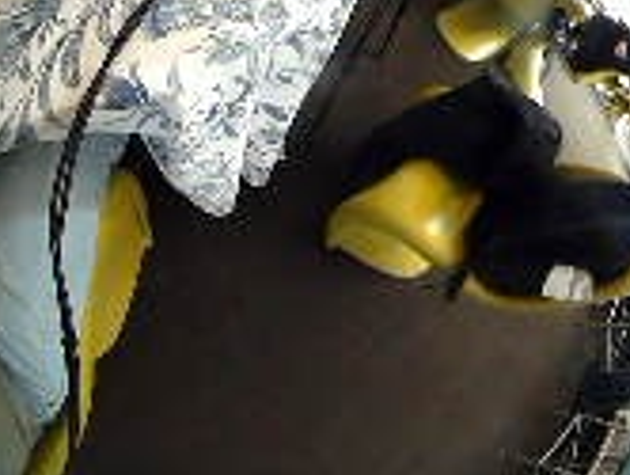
Query: Estimate, in the real 3D scene, the distance from the surface at x=609, y=237 to the surface at x=480, y=336.
Result: 82.7 centimetres
Query: Depth to the surface at x=328, y=321, please.
Result: 98.3 centimetres
Query: The surface at x=275, y=115 or the surface at x=381, y=267, which one's closer?
Result: The surface at x=275, y=115
Query: Tell me the distance from the viewpoint to the surface at x=518, y=370.
Result: 106.8 centimetres
Query: Next, the distance between the surface at x=411, y=343 and the surface at x=381, y=267.
Result: 32.1 centimetres
Query: From where this photo was taken, how far away is the surface at x=480, y=336?
Result: 105.5 centimetres
Query: How do the surface at x=609, y=237 and the surface at x=411, y=343 compare, which is closer to the camera?
Result: The surface at x=609, y=237
